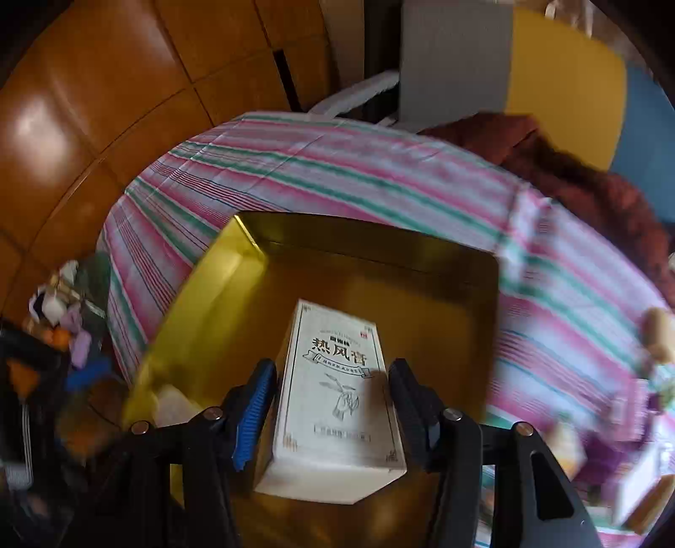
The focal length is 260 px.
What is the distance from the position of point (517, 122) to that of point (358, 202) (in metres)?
0.374

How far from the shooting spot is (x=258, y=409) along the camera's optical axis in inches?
3.34

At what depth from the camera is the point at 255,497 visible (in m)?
0.167

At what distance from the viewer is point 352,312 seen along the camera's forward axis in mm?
237

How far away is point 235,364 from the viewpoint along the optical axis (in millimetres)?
235

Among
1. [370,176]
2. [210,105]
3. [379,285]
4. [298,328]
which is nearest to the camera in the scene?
[298,328]

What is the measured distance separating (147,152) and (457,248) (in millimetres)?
916

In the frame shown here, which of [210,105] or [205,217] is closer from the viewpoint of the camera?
[205,217]

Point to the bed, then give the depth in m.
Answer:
(359, 169), 0.342 m

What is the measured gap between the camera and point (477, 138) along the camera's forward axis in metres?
0.353

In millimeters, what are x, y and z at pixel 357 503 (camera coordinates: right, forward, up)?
(20, 156, -166)

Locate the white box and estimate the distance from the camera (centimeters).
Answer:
[338,405], 9.5 centimeters

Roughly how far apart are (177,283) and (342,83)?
4.453ft

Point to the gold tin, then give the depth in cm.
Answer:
[203, 304], 25.3 cm

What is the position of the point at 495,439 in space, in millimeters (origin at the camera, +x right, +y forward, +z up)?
(55, 64, -48)

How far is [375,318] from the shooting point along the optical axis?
229 mm

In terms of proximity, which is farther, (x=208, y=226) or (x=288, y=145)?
(x=288, y=145)

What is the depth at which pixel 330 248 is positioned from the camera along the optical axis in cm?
27.0

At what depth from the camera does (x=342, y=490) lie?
8.3 cm

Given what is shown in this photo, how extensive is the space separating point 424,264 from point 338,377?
0.516 ft
